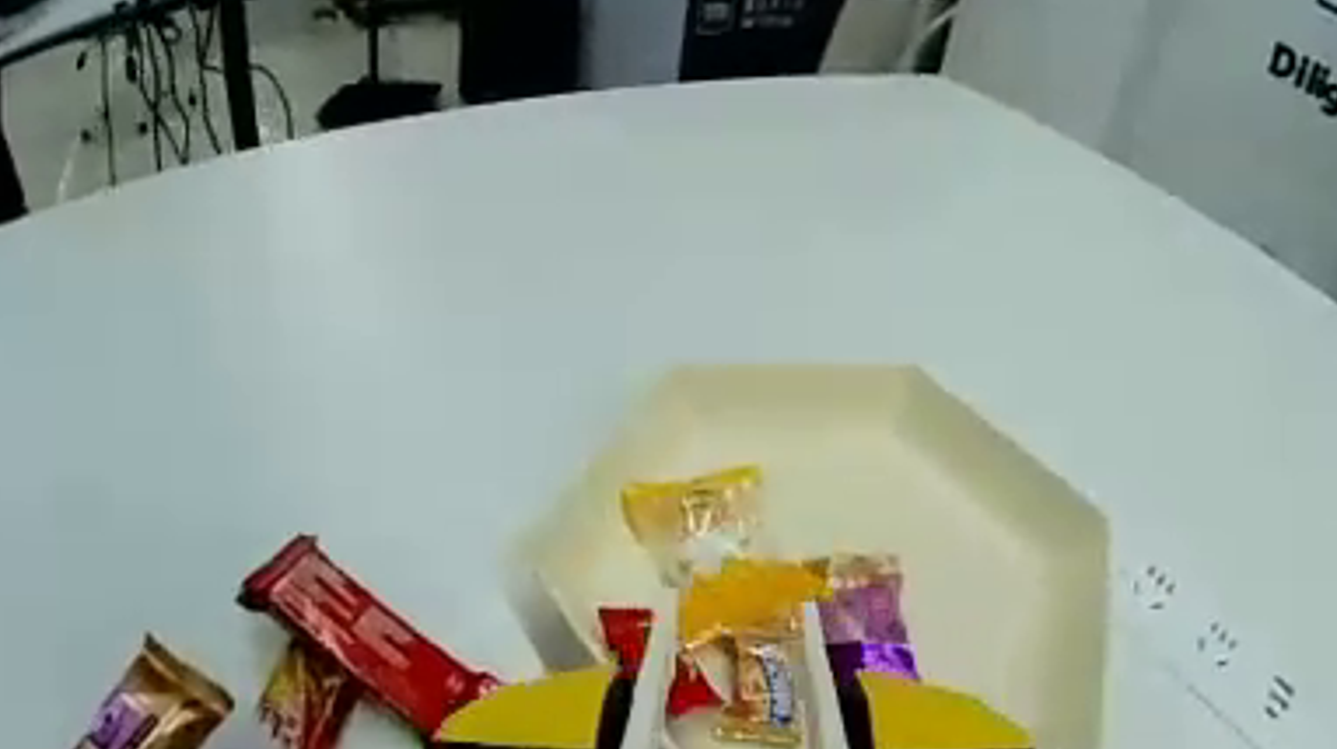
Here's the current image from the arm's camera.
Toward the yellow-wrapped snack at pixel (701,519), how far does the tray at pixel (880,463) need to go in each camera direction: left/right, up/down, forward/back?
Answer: 3.1 inches left, then 0.3 inches down, then 2.6 inches back
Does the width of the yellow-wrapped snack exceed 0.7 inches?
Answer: yes
